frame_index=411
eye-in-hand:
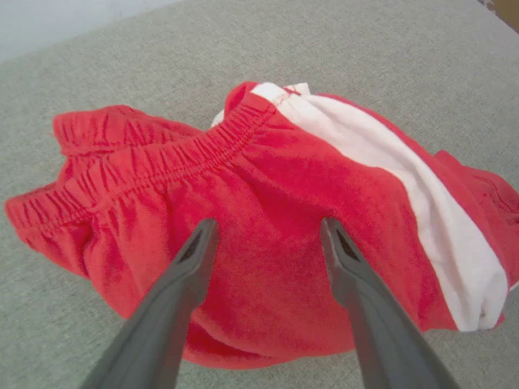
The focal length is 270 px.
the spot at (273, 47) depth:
22.6 cm
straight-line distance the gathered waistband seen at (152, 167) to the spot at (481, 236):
15.5 cm
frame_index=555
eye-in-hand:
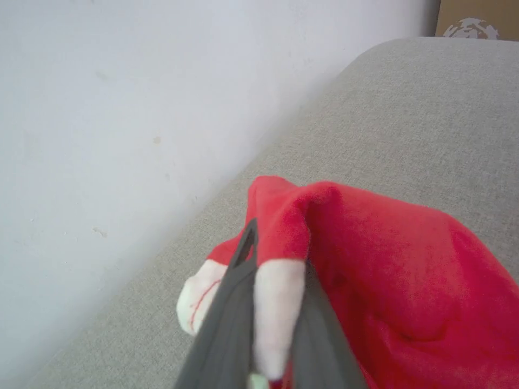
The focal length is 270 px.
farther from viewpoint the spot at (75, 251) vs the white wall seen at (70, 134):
the spot at (75, 251)
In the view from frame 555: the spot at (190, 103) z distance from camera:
35.5 cm
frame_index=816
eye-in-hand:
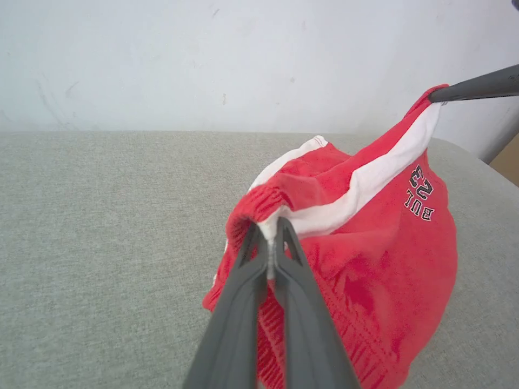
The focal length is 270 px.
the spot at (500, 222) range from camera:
34.5 cm
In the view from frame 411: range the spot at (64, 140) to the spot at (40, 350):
9.8 cm
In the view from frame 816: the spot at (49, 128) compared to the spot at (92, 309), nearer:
the spot at (92, 309)
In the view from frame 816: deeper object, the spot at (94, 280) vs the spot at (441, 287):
the spot at (441, 287)
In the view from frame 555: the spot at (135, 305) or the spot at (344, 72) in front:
the spot at (135, 305)
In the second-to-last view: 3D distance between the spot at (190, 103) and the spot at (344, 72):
23.4 cm
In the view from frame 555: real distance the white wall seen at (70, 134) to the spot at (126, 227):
13.6 cm
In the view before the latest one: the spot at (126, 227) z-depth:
36.4 cm
